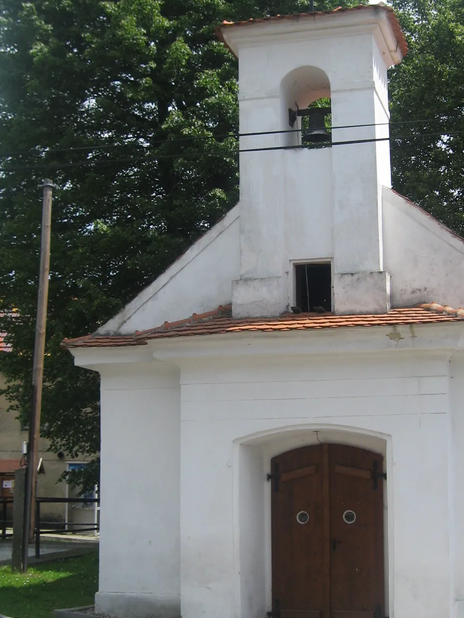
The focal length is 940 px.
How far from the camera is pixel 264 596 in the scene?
476 inches

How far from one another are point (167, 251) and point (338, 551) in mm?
7773

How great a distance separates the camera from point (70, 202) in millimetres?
19029

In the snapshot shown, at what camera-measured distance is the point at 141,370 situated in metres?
12.9

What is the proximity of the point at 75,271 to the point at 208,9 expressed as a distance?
600 cm

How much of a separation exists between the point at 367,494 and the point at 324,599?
1.42 meters

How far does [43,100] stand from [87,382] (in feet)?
19.0

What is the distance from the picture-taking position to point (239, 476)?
11.6 metres

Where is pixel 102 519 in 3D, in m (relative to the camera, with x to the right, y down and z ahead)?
(-1.74, 2.83, 12.76)

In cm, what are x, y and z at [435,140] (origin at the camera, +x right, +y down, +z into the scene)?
(446, -370, 2058)

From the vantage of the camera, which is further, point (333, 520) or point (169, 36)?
point (169, 36)

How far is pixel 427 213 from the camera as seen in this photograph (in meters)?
12.3

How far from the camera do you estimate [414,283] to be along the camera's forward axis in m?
12.3

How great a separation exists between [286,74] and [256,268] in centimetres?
270

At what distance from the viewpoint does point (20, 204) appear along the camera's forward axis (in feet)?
62.4

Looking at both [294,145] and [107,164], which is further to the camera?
[107,164]

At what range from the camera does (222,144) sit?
60.0 ft

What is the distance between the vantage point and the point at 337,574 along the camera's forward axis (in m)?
11.8

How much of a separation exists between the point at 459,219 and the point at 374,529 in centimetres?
924

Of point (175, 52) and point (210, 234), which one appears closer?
point (210, 234)

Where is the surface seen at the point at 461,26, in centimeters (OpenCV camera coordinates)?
(505, -620, 2063)
